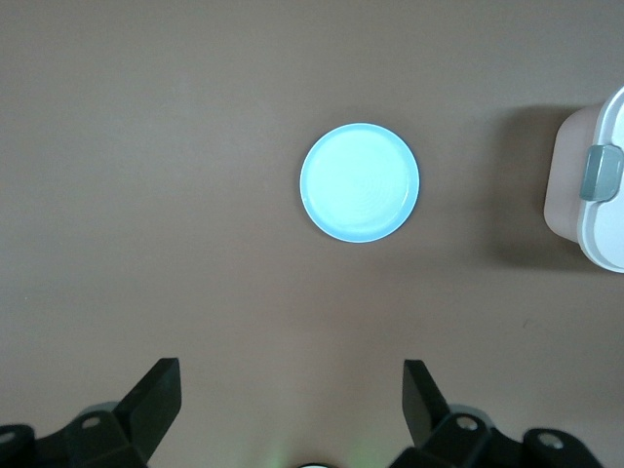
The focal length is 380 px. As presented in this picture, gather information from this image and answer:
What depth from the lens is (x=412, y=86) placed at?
576 millimetres

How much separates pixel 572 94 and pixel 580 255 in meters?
0.256

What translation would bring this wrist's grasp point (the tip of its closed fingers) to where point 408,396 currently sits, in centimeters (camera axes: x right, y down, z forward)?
(4.6, -0.1, -1.9)

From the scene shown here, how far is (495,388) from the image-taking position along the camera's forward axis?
666 mm

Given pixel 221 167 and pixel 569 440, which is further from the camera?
pixel 221 167

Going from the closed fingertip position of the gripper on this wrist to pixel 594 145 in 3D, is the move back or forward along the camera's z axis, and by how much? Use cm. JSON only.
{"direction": "forward", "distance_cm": 28.0}

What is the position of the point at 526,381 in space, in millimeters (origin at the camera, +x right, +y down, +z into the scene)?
(374, 253, 661)

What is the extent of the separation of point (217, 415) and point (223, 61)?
2.028ft

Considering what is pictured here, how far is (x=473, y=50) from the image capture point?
0.562 meters

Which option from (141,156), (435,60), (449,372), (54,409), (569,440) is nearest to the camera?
(569,440)

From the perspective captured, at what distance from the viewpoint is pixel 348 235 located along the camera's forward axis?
0.614 meters

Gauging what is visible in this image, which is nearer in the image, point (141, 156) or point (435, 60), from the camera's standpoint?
point (435, 60)

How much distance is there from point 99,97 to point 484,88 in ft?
1.979

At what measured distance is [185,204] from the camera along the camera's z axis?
62.8 centimetres

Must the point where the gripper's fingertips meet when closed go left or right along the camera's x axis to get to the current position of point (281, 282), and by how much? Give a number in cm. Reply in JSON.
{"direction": "left", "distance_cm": 4.7}

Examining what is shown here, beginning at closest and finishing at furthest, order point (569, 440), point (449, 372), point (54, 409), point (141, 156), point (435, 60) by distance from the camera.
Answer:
1. point (569, 440)
2. point (435, 60)
3. point (141, 156)
4. point (449, 372)
5. point (54, 409)

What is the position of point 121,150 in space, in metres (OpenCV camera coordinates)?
(-0.318, -0.144, 0.615)

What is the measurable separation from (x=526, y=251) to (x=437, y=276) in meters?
0.149

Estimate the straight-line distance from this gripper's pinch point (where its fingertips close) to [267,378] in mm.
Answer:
558

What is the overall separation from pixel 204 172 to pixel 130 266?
21.4cm

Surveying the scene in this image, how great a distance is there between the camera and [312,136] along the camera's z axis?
0.598m

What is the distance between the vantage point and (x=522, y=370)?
658 mm

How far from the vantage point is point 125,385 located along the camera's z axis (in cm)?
69.9

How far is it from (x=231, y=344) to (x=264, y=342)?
60 mm

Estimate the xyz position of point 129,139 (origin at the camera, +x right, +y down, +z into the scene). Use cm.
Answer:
(-30.3, -16.0, 61.1)

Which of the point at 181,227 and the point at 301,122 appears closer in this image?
the point at 301,122

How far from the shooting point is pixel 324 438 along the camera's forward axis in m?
0.701
